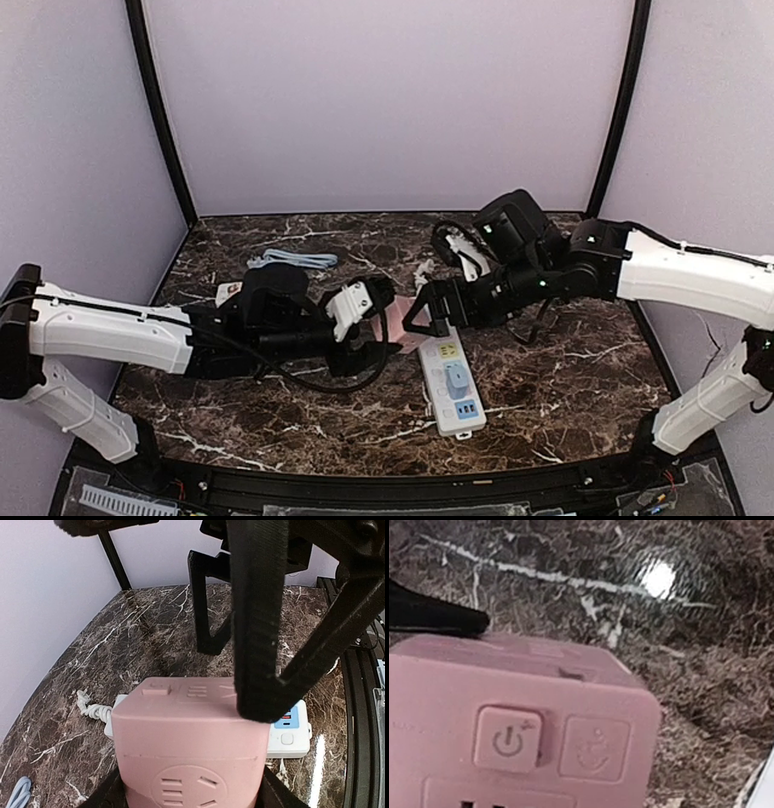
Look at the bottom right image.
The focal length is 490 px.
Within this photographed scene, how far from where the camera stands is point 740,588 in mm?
280

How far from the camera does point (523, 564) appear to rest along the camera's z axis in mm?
360

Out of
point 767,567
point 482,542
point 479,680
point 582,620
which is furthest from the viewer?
point 482,542

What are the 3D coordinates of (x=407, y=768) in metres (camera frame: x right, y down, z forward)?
(-0.034, 0.021, 0.090)

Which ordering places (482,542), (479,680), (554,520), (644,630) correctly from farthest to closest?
(482,542) > (554,520) > (644,630) > (479,680)

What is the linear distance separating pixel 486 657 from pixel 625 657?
0.22 metres

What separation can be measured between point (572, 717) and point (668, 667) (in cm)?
21.2

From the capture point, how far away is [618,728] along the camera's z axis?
0.09 metres

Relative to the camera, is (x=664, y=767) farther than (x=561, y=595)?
No

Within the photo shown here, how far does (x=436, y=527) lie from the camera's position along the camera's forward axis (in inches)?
16.34

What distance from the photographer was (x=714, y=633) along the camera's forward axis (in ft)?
0.94

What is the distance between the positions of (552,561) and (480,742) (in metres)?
0.27

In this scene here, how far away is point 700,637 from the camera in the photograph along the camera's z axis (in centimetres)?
28.9

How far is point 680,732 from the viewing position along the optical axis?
288mm

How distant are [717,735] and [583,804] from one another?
19.8 cm

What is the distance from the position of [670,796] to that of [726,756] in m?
0.04

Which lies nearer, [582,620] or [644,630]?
[644,630]

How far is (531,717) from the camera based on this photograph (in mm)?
89

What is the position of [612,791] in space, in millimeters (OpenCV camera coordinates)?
(6, 26, 95)

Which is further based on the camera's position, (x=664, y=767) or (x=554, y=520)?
(x=554, y=520)

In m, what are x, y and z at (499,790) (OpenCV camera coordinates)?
(-0.016, 0.025, 0.093)

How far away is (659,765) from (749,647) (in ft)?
0.29

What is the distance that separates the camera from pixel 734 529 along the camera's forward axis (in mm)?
286
